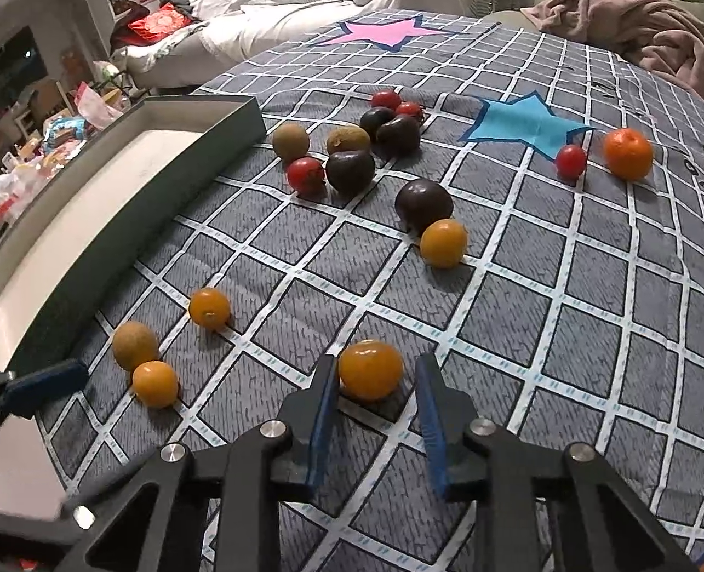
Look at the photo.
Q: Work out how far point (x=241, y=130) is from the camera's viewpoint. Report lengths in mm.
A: Roughly 228 mm
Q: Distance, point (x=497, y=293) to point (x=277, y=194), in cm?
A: Roughly 14.1 cm
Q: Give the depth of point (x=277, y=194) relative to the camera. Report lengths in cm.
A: Roughly 20.2 cm
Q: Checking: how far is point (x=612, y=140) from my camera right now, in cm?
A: Roughly 16.3 cm
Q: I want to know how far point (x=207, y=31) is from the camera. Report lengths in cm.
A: Roughly 128.0 cm
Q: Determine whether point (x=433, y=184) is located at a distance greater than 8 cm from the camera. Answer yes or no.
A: Yes
